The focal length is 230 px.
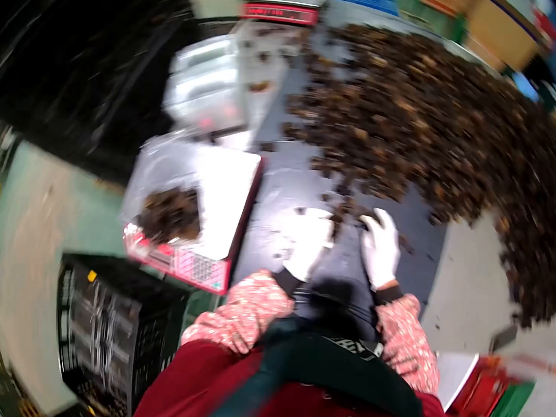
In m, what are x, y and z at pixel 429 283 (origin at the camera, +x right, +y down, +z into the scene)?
(0.381, 0.182, 0.465)

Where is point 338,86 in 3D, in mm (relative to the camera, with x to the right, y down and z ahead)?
(167, -337, 557)

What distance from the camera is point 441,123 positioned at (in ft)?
1.66

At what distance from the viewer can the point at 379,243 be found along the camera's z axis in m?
0.44

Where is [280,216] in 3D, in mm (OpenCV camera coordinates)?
(5, 17, 534)

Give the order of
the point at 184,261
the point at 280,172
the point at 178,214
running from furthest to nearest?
the point at 280,172
the point at 184,261
the point at 178,214

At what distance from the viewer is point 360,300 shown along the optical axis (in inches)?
18.27

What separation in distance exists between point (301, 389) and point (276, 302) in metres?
0.18

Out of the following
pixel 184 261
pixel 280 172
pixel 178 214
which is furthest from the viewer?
pixel 280 172

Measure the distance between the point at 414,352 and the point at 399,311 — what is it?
9.0cm

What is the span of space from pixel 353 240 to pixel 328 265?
0.263 feet

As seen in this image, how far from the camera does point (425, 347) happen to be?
0.995 ft

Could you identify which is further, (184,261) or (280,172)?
(280,172)

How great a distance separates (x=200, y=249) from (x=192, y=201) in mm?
104

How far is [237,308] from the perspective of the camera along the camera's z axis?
1.179 ft

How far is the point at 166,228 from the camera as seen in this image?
402mm

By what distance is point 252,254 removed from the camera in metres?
0.52

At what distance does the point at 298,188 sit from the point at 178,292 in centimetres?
49.2

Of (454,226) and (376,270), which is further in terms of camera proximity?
(454,226)

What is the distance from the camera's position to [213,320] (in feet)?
1.11

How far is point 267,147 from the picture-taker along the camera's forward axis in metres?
0.57

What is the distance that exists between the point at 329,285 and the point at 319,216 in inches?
6.65

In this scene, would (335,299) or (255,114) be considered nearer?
(335,299)
